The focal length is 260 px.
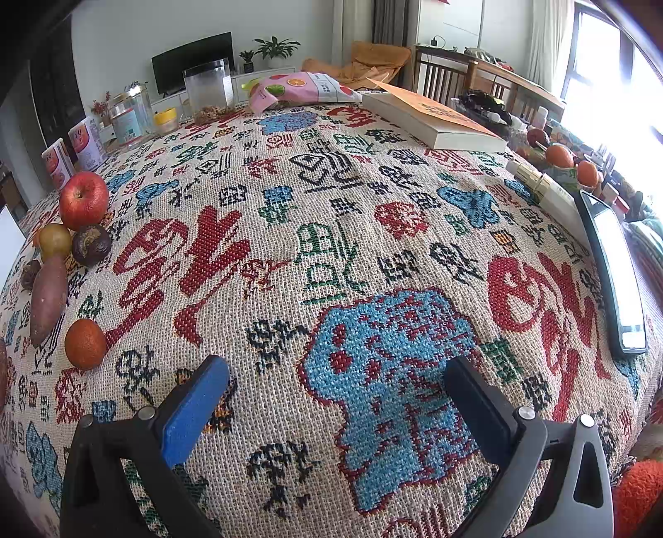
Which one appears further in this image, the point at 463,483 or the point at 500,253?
the point at 500,253

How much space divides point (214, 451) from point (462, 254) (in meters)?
0.18

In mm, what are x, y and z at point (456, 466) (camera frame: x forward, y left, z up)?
(80, -52, -78)

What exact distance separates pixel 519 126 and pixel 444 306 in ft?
2.42

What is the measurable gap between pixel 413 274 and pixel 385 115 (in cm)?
29.4

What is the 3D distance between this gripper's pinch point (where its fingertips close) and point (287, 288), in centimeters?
4.3

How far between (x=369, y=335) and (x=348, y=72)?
7.203ft

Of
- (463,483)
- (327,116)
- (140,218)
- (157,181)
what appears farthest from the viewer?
(327,116)

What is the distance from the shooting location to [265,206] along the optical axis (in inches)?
7.05

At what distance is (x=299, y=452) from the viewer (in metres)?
0.09

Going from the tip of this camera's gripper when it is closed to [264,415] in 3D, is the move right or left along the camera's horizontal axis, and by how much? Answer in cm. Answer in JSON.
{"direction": "left", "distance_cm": 3.1}

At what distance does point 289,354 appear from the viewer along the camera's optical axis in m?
0.11

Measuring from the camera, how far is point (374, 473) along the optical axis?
81 millimetres

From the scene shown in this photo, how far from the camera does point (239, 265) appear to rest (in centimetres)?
14.6

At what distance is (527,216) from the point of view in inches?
7.15

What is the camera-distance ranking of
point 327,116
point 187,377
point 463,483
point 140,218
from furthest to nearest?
point 327,116
point 140,218
point 187,377
point 463,483

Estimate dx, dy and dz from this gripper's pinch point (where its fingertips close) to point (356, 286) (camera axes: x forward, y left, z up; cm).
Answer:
(0.7, -1.1, 3.6)

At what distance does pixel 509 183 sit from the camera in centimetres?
21.3

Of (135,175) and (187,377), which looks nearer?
(187,377)

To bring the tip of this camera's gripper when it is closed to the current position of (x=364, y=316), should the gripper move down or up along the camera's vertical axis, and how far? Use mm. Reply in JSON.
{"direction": "up", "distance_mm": 21}

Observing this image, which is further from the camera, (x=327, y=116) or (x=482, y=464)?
(x=327, y=116)

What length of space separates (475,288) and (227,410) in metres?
0.14

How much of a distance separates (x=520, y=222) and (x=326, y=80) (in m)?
0.40

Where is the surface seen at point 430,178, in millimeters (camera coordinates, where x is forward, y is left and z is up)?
(204, -86, 95)

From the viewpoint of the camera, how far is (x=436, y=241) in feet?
0.51

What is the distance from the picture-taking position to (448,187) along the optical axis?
199 millimetres

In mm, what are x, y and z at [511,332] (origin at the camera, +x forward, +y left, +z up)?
(114, -97, -26)
